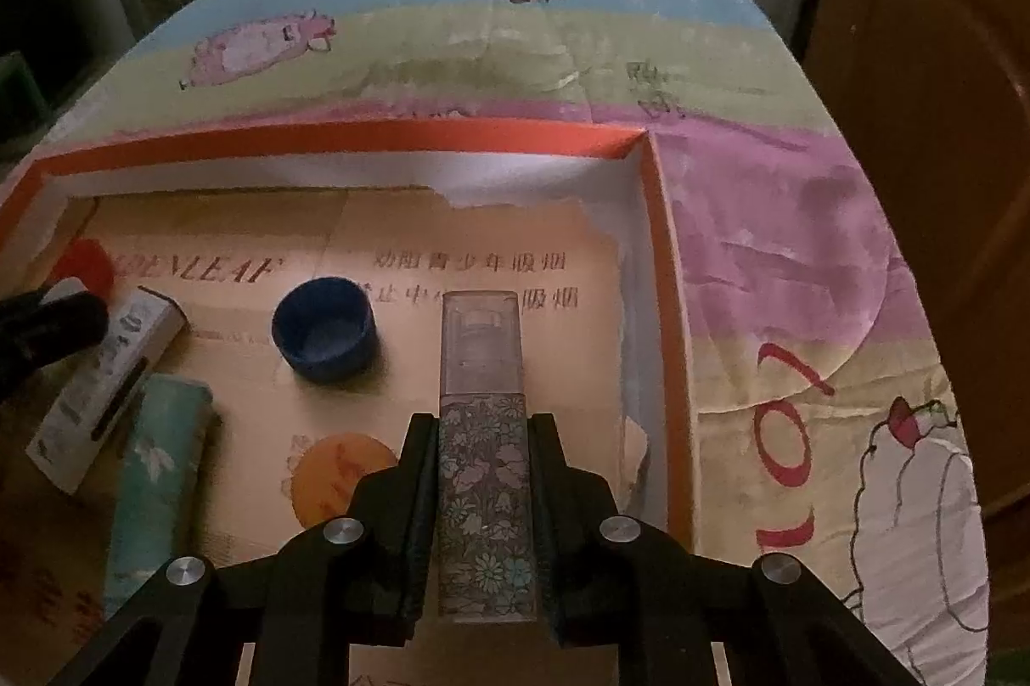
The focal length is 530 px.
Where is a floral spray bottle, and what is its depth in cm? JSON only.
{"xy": [484, 477], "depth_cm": 10.3}
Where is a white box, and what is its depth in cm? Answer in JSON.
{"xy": [106, 384], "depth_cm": 13.3}
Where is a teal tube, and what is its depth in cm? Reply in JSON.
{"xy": [157, 469], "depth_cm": 11.7}
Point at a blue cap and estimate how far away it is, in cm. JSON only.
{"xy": [324, 328], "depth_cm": 15.0}
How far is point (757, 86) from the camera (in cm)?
24.9
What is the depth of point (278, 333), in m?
0.141
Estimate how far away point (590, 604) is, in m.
0.066
